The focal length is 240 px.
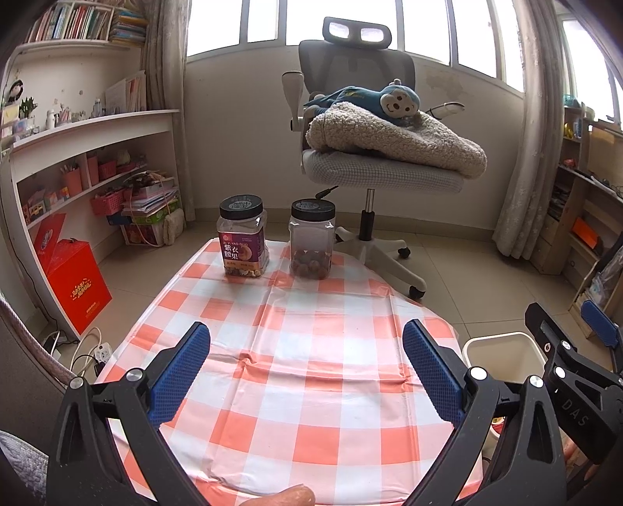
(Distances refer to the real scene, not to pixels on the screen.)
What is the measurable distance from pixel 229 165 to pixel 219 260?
2.981 feet

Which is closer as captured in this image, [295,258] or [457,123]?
[295,258]

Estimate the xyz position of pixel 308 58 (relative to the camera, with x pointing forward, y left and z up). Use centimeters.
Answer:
(72.1, -0.8, 80.4)

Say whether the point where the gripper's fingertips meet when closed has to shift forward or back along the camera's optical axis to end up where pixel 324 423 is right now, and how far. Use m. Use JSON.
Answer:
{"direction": "forward", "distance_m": 0.132}

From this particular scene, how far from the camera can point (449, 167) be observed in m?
0.548

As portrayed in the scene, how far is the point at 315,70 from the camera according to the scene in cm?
74.8

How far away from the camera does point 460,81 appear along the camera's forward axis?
0.866m

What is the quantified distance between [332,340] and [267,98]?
123.1 cm

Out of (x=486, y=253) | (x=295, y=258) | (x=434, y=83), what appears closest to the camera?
(x=295, y=258)

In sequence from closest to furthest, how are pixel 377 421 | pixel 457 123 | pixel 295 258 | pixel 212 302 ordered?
pixel 377 421
pixel 212 302
pixel 295 258
pixel 457 123

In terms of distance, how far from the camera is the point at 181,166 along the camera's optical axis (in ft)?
3.902

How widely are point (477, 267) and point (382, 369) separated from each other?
1.090 metres

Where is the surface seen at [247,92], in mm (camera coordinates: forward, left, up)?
(1055, 322, 899)

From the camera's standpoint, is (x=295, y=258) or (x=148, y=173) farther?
(x=148, y=173)

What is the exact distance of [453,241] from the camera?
1301 mm

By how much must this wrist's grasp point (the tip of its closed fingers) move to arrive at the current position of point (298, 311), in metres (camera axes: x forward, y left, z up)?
(0.318, 0.014, -0.067)

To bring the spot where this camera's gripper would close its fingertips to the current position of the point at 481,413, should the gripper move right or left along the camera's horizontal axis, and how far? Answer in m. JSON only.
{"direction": "right", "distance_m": 0.053}

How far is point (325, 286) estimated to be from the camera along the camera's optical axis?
1.682ft

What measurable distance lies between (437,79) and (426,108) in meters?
0.207

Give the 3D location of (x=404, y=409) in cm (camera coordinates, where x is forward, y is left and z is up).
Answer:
(27.2, -14.0, -21.6)

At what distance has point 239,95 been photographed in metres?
1.063

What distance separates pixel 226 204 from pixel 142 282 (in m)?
0.765

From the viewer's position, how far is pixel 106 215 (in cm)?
105.3

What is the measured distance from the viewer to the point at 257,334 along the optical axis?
39.6 centimetres

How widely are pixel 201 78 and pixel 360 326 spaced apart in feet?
4.843

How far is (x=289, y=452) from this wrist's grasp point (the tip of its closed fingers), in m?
0.228

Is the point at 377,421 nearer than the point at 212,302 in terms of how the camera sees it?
Yes
